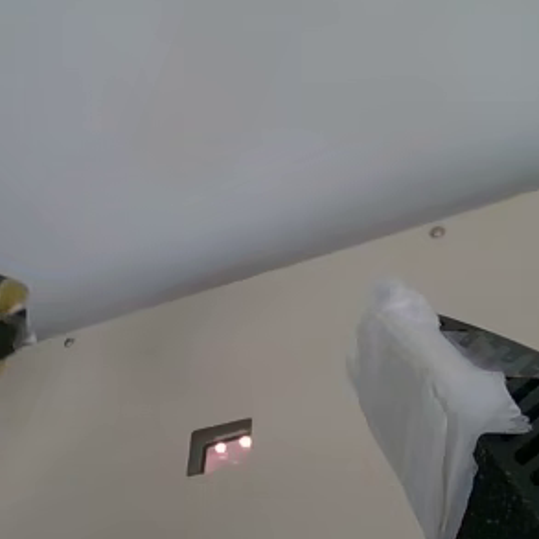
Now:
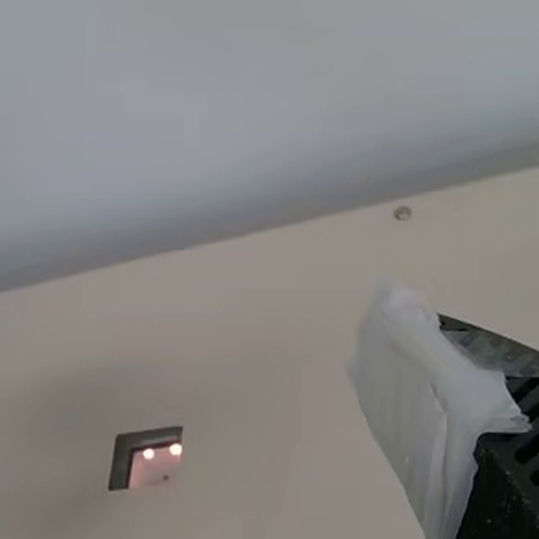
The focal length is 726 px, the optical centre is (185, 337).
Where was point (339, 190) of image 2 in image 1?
[380, 223]
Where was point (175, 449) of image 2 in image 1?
[245, 442]
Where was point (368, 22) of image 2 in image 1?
[398, 73]
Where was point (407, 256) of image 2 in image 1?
[444, 267]
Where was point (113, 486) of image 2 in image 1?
[191, 472]
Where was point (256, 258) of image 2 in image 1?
[309, 281]
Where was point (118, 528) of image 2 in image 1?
[196, 509]
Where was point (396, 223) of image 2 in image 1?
[432, 241]
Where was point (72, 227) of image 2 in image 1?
[143, 269]
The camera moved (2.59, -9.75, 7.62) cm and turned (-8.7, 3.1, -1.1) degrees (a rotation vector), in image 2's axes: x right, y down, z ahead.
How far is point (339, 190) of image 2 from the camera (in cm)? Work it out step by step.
Same point in image 1: (380, 223)
Lens distortion: small
Without the rotation = (380, 223) rotated by (8.7, -3.1, 1.1) degrees = (348, 112)
Shift in y = 112 - 190 = -78 px
Pixels from centre = 112 - 337 = -225 px
Depth = (focal length × move down - pixels from centre × move ahead) / shift = (726 × (-9.75) - (-225) × 7.62) / (-78) = (-7078.5 - (-1714.5)) / (-78) = -5364 / (-78) = 68.8 cm
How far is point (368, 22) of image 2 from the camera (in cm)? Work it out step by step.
Same point in image 1: (398, 73)
Lens distortion: small
Without the rotation = (398, 73) rotated by (8.7, -3.1, 1.1) degrees = (376, -51)
Shift in y = -51 - 22 = -73 px
Pixels from centre = -51 - 337 = -388 px
Depth = (focal length × move down - pixels from centre × move ahead) / shift = (726 × (-9.75) - (-388) × 7.62) / (-73) = (-7078.5 - (-2956.56)) / (-73) = -4121.94 / (-73) = 56.5 cm
